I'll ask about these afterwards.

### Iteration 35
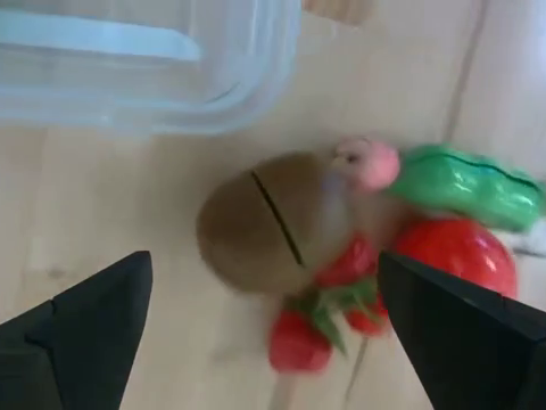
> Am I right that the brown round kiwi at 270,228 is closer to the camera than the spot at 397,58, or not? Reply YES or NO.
YES
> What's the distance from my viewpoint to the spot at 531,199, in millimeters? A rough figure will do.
The spot at 531,199 sits about 185 millimetres away.
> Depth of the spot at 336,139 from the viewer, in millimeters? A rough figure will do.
About 183 millimetres.
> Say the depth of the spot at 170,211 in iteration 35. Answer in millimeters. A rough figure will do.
Maybe 169 millimetres.

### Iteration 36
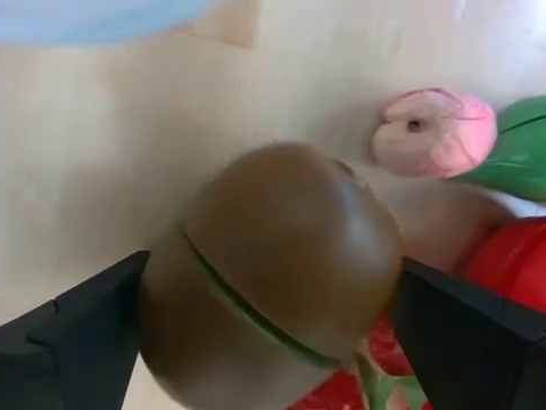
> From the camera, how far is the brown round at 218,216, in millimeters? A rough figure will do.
Maybe 78 millimetres.
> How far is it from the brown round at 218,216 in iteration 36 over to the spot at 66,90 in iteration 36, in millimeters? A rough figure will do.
Best guess: 56 millimetres.
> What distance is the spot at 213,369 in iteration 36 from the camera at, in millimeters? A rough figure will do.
I'd estimate 76 millimetres.
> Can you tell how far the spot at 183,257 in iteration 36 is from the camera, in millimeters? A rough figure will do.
Approximately 79 millimetres.
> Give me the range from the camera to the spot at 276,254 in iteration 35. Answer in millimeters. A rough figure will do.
About 142 millimetres from the camera.
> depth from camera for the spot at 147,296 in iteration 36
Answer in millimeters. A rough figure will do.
About 83 millimetres from the camera.
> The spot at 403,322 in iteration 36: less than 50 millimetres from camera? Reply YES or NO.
NO
